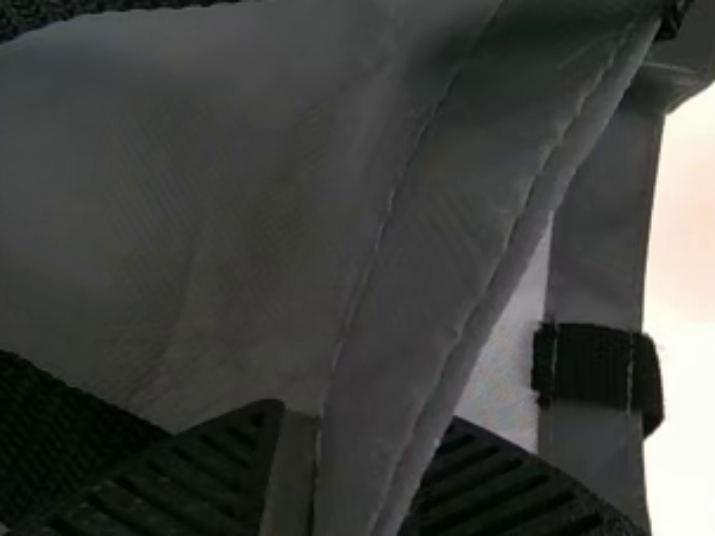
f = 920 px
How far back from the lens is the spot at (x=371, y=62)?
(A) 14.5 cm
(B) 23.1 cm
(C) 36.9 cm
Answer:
(B) 23.1 cm
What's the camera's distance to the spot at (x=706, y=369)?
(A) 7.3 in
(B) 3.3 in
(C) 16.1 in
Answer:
(C) 16.1 in
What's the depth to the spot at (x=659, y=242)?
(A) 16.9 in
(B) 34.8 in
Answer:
(A) 16.9 in
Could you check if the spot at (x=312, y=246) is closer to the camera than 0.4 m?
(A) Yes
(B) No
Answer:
(A) Yes
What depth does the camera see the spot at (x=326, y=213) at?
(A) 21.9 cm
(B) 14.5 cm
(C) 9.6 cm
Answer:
(A) 21.9 cm
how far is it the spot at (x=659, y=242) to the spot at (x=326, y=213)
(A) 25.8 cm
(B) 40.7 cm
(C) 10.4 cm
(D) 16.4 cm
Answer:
(A) 25.8 cm
